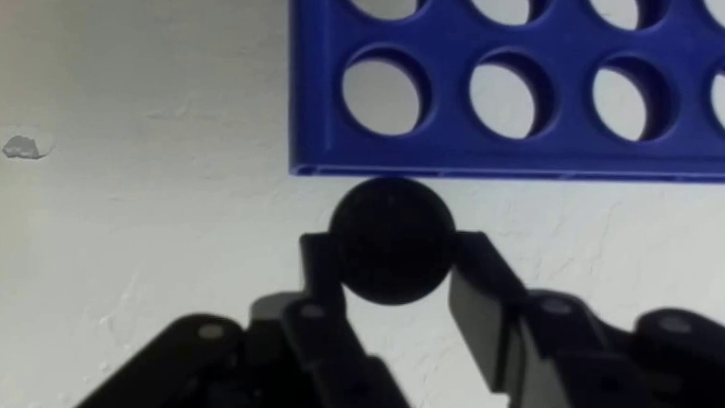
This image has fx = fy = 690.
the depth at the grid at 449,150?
approximately 7.3 in
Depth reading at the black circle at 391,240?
approximately 6.7 in
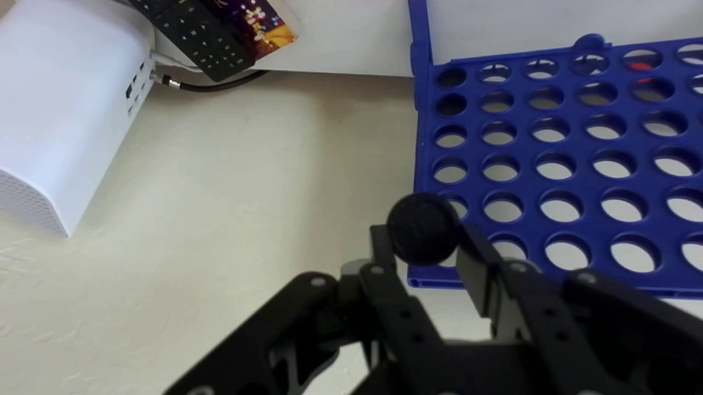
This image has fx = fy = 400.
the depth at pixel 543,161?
approximately 10.9 in
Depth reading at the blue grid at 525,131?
approximately 11.2 in
